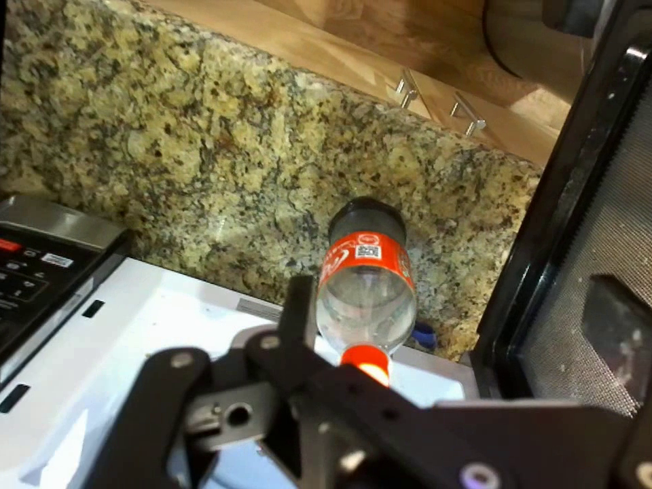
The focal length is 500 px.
Looking at the spot at pixel (498, 102) and the bottle located at (367, 293), what sits nearer the lens is the bottle located at (367, 293).
The distance from the spot at pixel (597, 395) to the bottle located at (367, 293) is 6.4 inches.
A string stretched from the spot at pixel (113, 360) to the spot at pixel (352, 210) would measure 9.1 inches.
